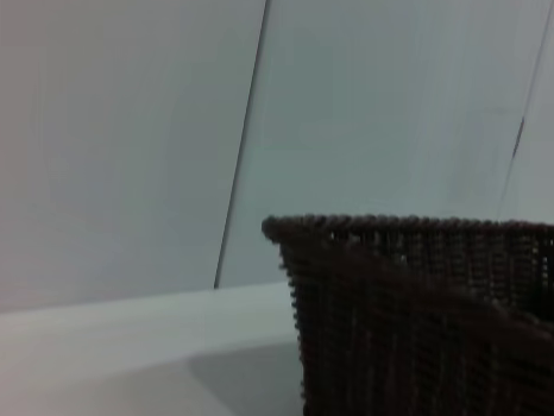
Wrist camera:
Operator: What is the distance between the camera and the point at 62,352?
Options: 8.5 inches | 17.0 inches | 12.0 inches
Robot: 17.0 inches
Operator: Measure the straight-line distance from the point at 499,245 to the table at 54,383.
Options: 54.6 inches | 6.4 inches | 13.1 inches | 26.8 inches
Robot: 13.1 inches
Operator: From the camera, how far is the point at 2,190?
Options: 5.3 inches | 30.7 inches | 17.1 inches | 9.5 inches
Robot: 17.1 inches
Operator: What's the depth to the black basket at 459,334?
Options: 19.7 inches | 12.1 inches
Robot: 12.1 inches
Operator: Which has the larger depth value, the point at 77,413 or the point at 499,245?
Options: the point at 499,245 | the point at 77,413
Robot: the point at 499,245
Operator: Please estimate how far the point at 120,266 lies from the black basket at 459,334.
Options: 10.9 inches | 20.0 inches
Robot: 10.9 inches
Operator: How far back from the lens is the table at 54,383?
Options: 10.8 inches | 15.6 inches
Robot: 15.6 inches
